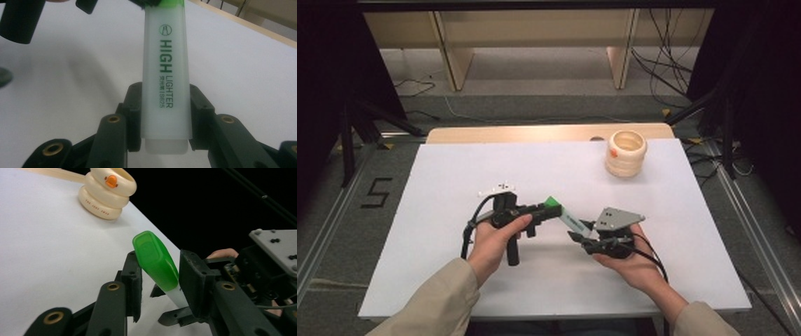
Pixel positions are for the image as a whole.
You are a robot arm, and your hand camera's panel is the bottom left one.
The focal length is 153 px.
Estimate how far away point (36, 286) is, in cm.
16.1
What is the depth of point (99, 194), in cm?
29.9
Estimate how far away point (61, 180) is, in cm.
35.2
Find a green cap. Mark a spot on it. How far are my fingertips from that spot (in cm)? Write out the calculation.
Where the fingertips would meet: pixel (161, 262), depth ~ 11.4 cm
Green cap: pixel (154, 255), depth ~ 9.4 cm
Forward = object depth - fingertip depth = 9.4 - 11.4 = -2.0 cm
Right of the fingertips ~ -0.6 cm
Down from the fingertips ~ -0.6 cm
Total distance = sqrt(forward**2 + right**2 + down**2) = sqrt((-2.0)**2 + (-0.6)**2 + (-0.6)**2) = 2.2 cm
